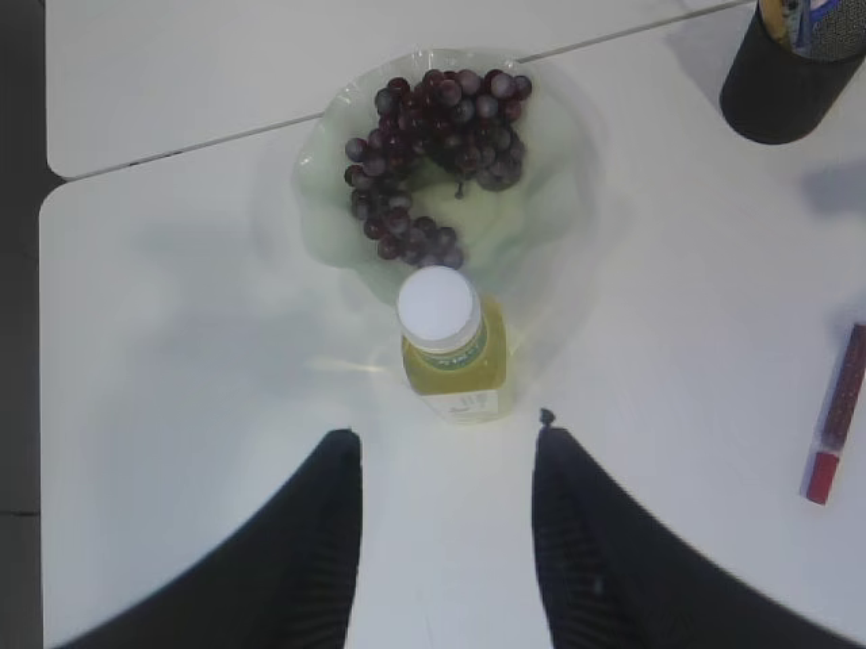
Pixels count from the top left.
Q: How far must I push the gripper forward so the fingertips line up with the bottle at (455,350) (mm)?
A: 200 mm
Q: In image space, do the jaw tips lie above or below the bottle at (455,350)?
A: Below
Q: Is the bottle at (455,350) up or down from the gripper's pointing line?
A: Down
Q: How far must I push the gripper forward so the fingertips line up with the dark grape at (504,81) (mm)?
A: 429 mm
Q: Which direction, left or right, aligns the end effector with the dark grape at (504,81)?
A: Right
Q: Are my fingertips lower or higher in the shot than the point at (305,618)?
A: Higher
